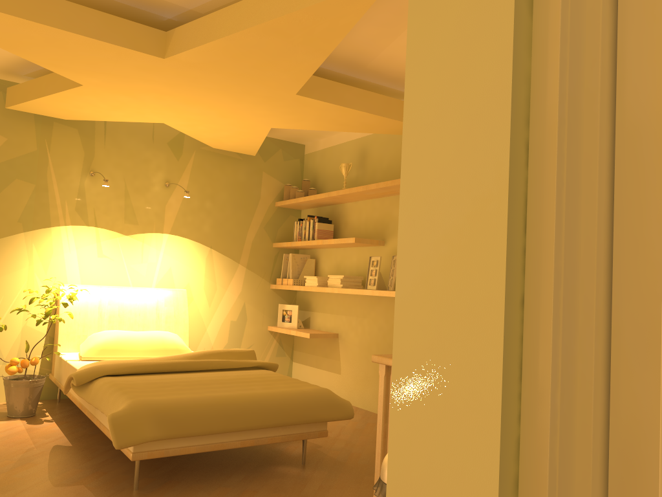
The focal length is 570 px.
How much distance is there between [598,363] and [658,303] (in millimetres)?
165

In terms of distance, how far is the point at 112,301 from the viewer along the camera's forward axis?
460cm

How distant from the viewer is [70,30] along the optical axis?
2.80m

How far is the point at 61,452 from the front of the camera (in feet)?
10.3

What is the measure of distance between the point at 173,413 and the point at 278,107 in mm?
2111

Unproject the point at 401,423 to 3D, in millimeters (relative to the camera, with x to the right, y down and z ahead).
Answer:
(172, 425, 1394)

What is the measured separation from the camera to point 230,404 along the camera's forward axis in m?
2.76

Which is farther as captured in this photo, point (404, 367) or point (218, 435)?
point (218, 435)

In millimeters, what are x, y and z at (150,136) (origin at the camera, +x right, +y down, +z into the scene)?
(-1546, -963, 4924)

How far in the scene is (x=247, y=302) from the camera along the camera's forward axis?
17.7ft

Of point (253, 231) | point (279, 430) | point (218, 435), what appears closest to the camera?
point (218, 435)

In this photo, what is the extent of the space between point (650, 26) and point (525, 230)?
0.47 meters

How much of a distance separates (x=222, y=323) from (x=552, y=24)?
176 inches

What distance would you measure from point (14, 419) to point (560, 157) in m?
3.88

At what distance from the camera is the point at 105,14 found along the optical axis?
2905 millimetres

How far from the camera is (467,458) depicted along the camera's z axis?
1.22 metres

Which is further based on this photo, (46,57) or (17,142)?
(17,142)

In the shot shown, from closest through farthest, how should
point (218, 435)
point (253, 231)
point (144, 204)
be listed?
point (218, 435), point (144, 204), point (253, 231)

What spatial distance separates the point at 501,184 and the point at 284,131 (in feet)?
14.1

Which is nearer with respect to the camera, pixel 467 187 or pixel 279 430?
pixel 467 187

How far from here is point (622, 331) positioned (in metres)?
1.16

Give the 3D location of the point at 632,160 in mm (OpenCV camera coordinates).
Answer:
(614, -180, 1167)

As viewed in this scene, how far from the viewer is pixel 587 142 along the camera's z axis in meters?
1.21
